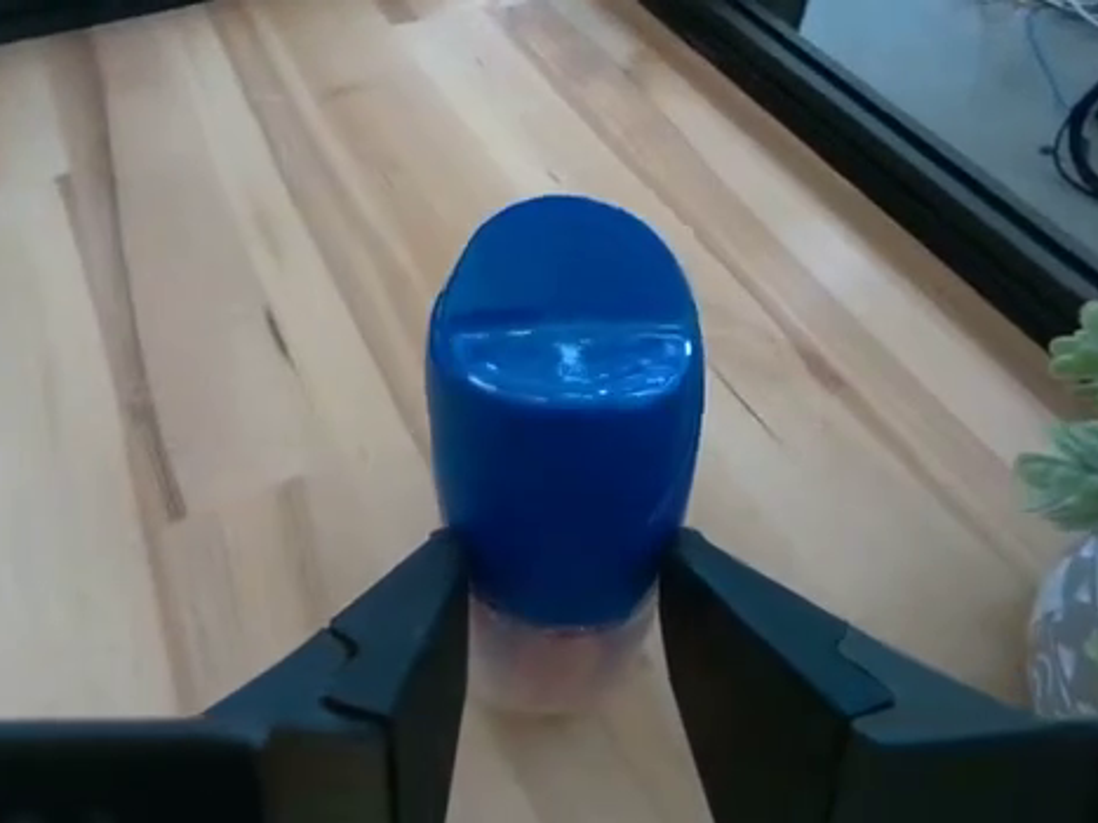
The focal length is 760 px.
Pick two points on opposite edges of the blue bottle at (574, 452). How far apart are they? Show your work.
Actual span ≈ 3.5 cm
Opposite edges: (433, 452), (694, 452)
Apparent span = 694 − 433 = 261 px
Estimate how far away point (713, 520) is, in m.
0.190
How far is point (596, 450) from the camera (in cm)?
9.3
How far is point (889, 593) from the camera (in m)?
0.179
